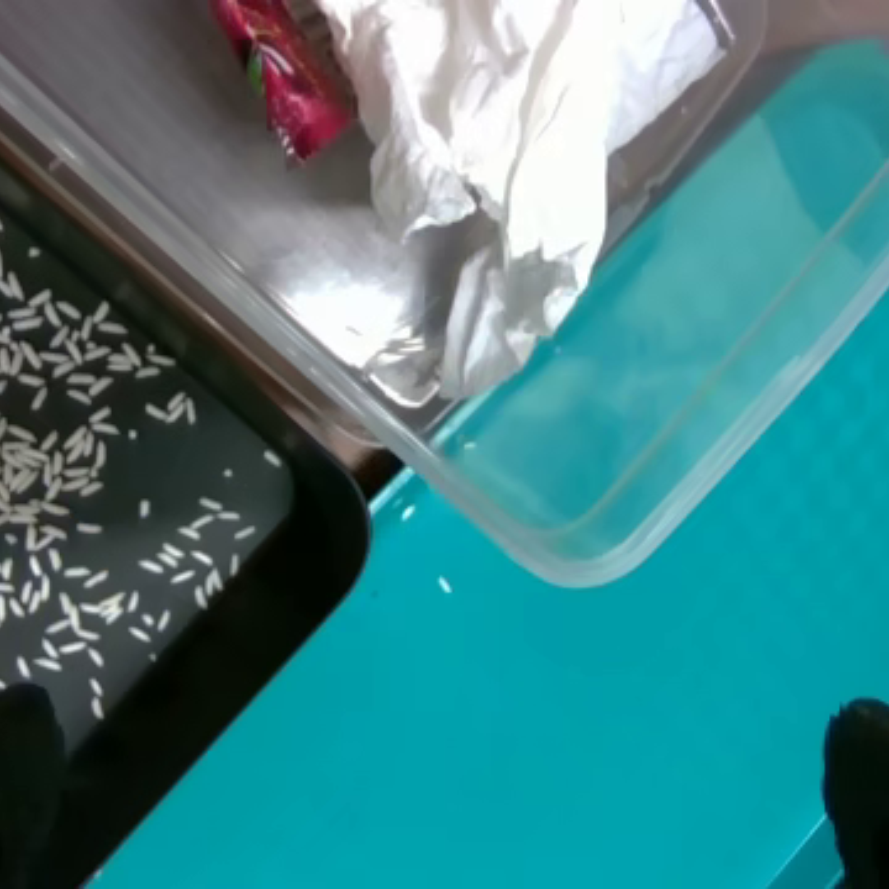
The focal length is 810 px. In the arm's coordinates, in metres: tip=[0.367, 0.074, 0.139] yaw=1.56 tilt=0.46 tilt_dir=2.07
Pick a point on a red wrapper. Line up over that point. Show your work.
Red wrapper: pixel (309, 114)
Spot straight below the gripper: (231, 451)
Gap right in the image ≈ 0.010 m
Gap up in the image ≈ 0.082 m
Image right, in the arm's axes = (cos(yaw), sin(yaw)) = (cos(1.56), sin(1.56)) = (0.011, 1.000)
Image up, in the arm's axes = (-sin(yaw), cos(yaw)) = (-1.000, 0.011)
Move = gap right × image right + gap up × image up = 0.010 × (0.011, 1.000) + 0.082 × (-1.000, 0.011) = (-0.082, 0.011) m
Goal = tip + move = (0.367, 0.074) + (-0.082, 0.011) = (0.285, 0.085) m
Length of the move = √((-0.082)² + 0.011²) = 0.083 m
Lined up before moving (within 0.02 m)? 0.083 ≥ 0.02, so no
